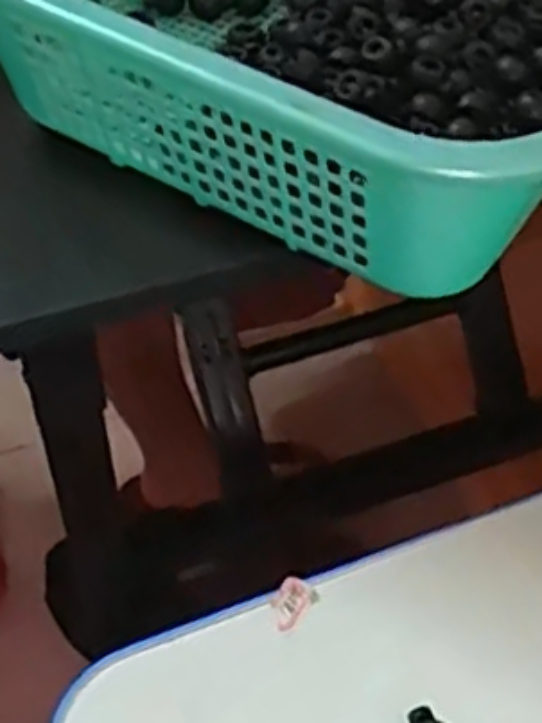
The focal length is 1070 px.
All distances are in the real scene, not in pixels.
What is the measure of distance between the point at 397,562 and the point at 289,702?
7.6 cm

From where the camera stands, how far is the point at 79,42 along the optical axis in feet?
1.331

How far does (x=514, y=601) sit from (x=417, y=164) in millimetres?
204

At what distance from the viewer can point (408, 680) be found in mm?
426

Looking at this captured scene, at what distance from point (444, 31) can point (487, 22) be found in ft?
0.078

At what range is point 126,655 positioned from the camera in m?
0.437

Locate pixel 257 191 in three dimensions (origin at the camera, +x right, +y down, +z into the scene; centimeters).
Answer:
(-0.5, -6.8, 42.3)

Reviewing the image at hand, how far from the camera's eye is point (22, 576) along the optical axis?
1196mm

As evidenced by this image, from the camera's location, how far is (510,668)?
16.86 inches

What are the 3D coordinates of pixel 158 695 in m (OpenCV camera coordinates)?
(-0.044, 0.131, 0.424)

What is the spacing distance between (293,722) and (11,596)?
826 millimetres

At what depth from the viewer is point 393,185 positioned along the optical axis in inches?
14.07

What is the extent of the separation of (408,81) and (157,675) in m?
0.277

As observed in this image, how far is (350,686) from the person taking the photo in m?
0.425

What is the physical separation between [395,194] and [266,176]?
0.066m

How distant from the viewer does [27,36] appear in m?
0.427

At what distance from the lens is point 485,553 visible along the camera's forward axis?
460 millimetres

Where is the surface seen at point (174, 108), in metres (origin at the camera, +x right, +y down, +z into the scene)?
(-0.037, -0.097, 0.408)
